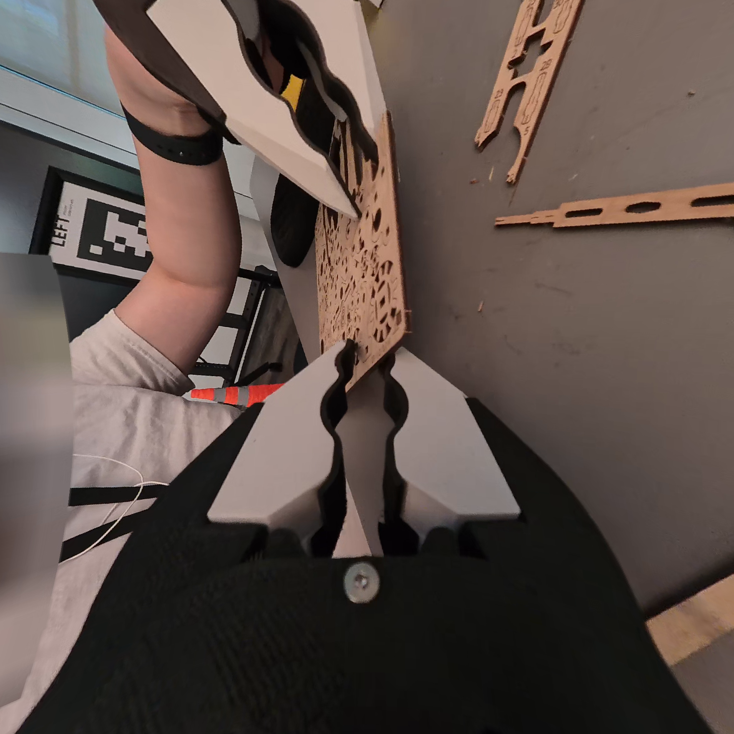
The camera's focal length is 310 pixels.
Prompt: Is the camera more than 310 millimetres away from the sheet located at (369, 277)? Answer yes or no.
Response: no

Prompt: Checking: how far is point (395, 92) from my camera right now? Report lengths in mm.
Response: That's 205 millimetres.

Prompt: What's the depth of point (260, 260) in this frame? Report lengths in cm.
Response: Point (260, 260) sits about 268.2 centimetres away.

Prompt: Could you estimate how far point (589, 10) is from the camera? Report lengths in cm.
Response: It's roughly 10.7 centimetres from the lens.

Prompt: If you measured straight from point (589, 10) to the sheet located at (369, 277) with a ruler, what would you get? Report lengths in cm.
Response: The distance is about 11.6 centimetres.

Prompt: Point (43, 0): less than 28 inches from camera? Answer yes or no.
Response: no

